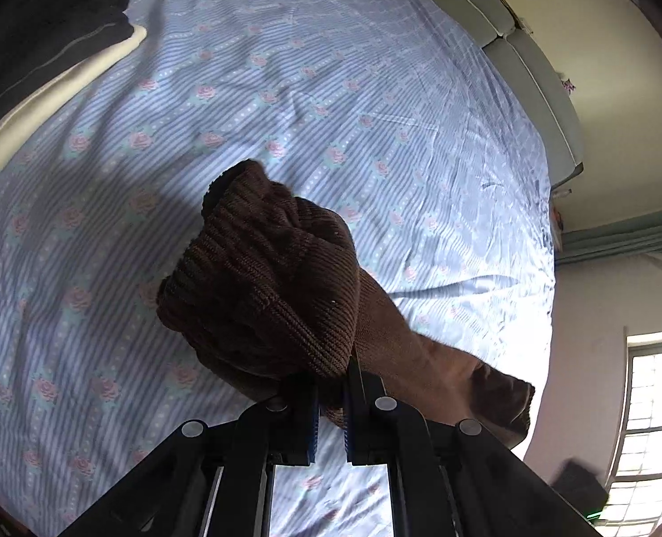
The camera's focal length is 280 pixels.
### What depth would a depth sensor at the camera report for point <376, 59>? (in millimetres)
381 millimetres.

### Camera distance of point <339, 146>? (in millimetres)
288 millimetres.

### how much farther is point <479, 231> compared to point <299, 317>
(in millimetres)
349 millimetres.

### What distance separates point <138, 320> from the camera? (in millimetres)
162 millimetres.

